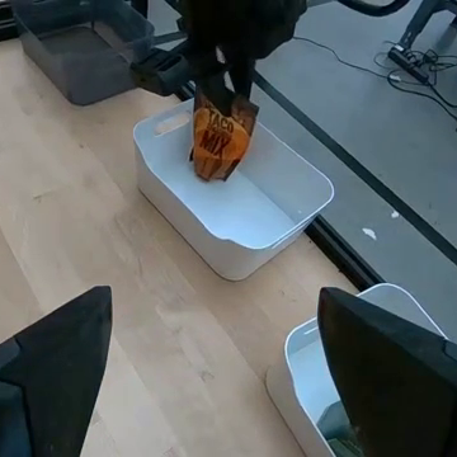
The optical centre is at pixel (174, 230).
Input: Express the orange-brown packet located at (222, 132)'s location in a fingertip-centered frame whose axes match the camera (x forward, y left, z up). Units: cm.
Output: (33.5, -4.0, 12.4)
